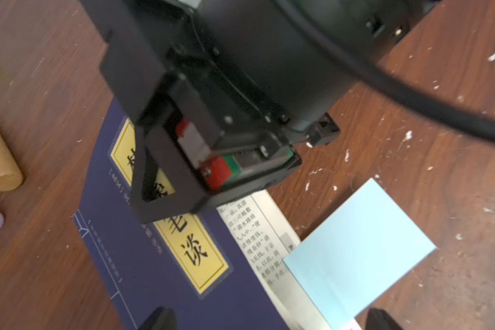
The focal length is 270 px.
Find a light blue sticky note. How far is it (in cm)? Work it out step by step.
Pixel: (368, 243)
Edges: (309, 295), (404, 212)
Apparent span = sqrt((404 - 309)**2 + (295 - 212)**2) = 126 px
True span ~ 8.1 cm
Distance from the camera = focal length * true span / apparent span = 270 * 8.1 / 126 = 17.4 cm
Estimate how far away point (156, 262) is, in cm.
15.9
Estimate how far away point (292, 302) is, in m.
0.177
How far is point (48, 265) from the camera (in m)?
0.221
